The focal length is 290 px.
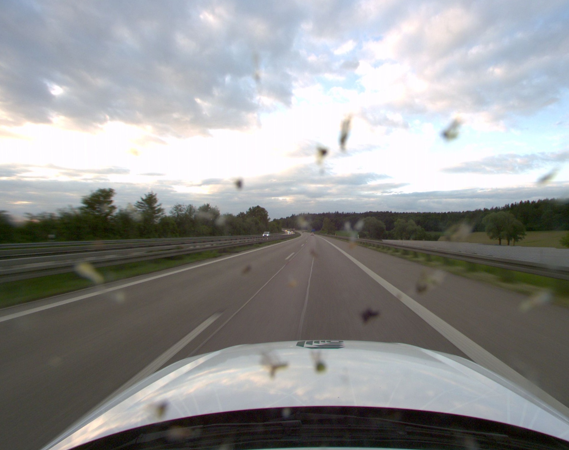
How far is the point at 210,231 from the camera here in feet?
249

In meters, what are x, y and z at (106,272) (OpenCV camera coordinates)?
(-6.42, 1.73, 11.35)

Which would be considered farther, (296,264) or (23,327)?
(296,264)

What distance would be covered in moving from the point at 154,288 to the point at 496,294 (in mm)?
8755

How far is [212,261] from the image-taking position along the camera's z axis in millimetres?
16012

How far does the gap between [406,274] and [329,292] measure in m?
3.99

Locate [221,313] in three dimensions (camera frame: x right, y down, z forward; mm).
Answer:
(-1152, 1644, 5528)

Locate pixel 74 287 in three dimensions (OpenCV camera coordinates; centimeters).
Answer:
(-584, 174, 880)

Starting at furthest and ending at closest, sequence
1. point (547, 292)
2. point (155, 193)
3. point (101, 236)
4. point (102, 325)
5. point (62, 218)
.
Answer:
point (155, 193), point (101, 236), point (62, 218), point (547, 292), point (102, 325)

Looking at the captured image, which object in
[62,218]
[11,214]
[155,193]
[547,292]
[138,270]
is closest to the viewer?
[547,292]

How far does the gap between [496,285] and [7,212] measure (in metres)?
37.8

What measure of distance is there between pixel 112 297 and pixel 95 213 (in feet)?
121

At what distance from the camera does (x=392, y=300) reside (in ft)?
19.7

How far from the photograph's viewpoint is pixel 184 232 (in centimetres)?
6267

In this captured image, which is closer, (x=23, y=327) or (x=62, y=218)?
(x=23, y=327)

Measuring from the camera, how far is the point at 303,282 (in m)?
8.70

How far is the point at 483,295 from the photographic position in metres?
6.17

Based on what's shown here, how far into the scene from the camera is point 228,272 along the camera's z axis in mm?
11417

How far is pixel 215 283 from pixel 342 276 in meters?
4.13

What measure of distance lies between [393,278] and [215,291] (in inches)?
210

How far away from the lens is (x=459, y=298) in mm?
5902

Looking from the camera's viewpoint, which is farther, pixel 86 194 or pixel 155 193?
pixel 155 193

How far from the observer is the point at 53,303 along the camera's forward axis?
6.91 metres
